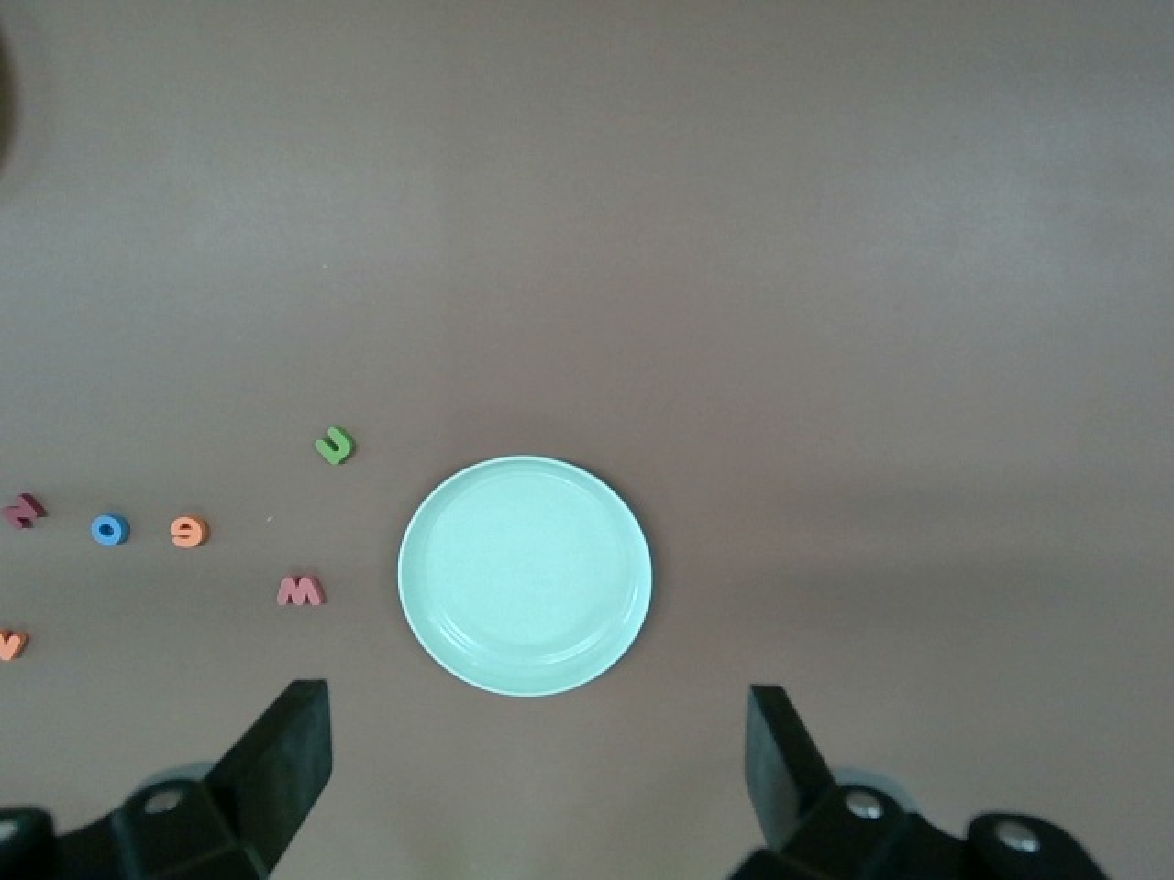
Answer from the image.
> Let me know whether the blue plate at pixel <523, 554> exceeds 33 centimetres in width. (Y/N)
N
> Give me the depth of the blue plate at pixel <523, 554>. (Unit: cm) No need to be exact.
57
